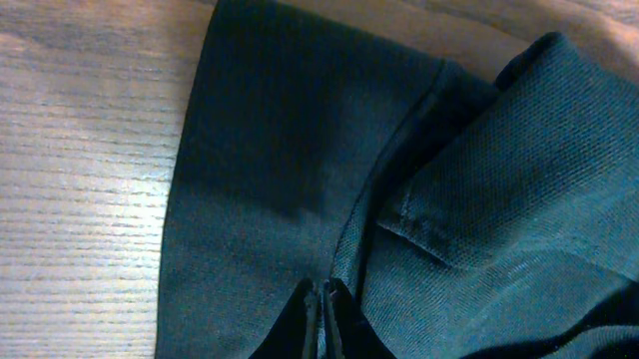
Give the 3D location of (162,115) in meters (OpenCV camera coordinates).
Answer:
(-0.049, -0.020, 0.099)

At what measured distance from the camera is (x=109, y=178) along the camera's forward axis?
4.03 inches

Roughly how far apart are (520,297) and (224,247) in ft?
0.346

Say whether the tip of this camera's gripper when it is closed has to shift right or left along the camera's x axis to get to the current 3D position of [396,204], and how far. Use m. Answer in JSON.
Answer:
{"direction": "right", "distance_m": 0.023}

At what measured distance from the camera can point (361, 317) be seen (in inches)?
2.71

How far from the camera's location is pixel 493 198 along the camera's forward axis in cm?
8.1

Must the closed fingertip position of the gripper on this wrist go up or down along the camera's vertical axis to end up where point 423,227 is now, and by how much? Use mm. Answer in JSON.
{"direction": "up", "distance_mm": 21}

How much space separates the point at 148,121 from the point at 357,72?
6.5 cm

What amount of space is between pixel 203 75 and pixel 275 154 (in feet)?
0.103

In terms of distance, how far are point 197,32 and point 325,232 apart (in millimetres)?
74

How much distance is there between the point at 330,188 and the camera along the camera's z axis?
0.350 feet

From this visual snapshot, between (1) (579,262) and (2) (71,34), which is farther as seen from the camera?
(1) (579,262)

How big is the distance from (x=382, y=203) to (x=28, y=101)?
10.9 cm

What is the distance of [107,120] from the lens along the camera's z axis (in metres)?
0.097

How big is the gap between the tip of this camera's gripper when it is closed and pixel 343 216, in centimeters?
2.7

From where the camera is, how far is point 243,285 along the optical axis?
0.116m

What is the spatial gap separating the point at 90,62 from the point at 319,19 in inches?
2.61

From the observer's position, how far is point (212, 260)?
0.370 feet

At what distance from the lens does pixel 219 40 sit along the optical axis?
0.093 metres

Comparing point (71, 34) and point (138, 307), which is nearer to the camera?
point (71, 34)

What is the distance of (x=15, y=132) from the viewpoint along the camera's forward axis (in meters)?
0.094

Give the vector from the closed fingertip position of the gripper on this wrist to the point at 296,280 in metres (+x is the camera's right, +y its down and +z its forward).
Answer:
(-0.008, 0.002, 0.021)

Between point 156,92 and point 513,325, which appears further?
point 513,325

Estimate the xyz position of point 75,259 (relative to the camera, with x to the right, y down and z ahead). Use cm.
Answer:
(-8.5, 2.7, 11.0)

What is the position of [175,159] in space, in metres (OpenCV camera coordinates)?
(-0.047, -0.007, 0.104)
